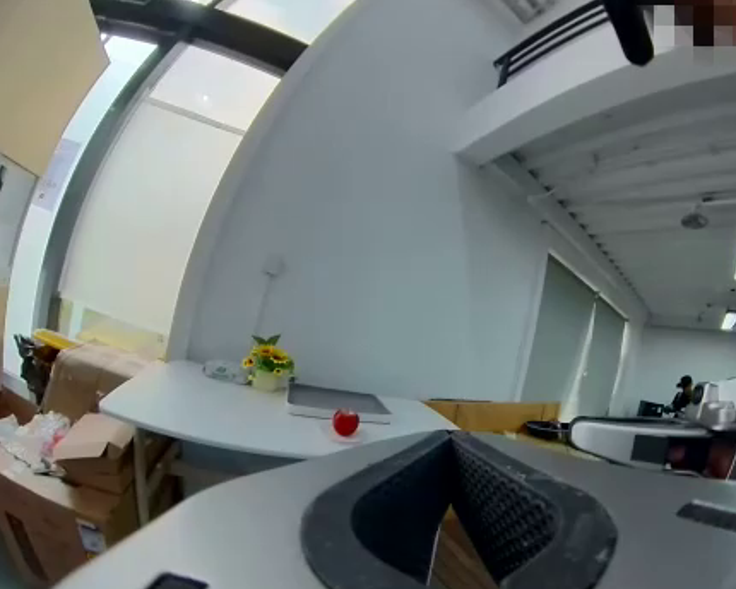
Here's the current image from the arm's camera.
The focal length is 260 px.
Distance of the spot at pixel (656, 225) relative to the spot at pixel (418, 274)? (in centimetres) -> 238.6 cm
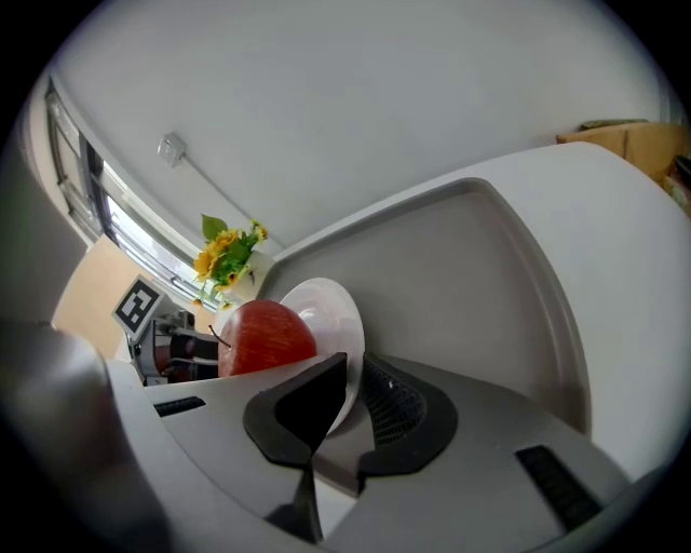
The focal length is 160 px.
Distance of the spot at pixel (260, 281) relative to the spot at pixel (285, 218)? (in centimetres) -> 24.1 cm
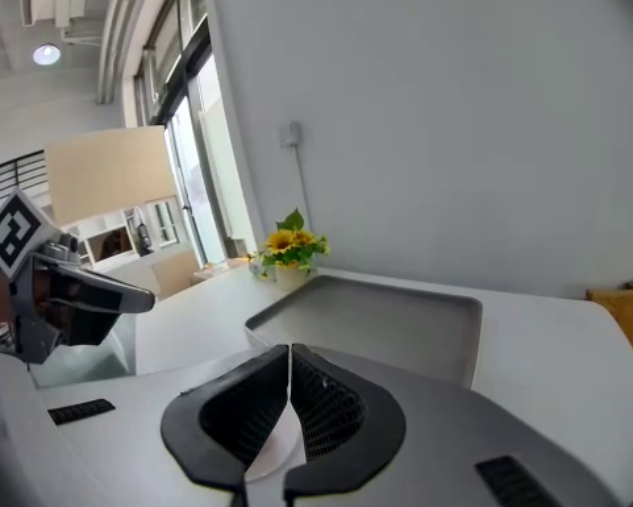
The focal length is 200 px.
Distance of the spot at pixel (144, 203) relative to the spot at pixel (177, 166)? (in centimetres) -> 109.9 cm
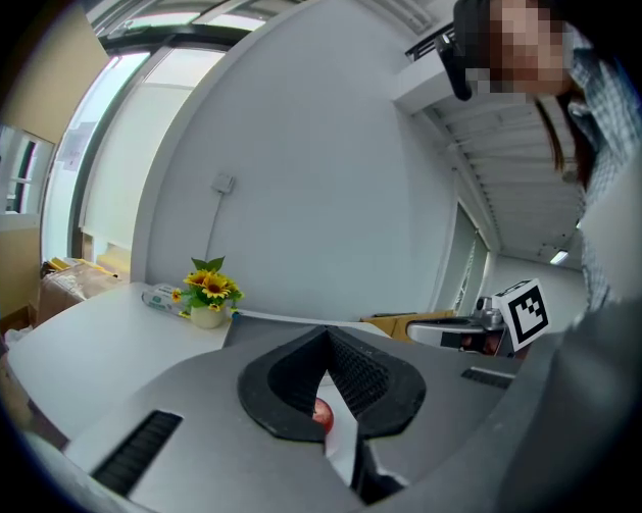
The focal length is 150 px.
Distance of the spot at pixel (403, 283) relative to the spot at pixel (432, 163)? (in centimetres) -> 115.5 cm
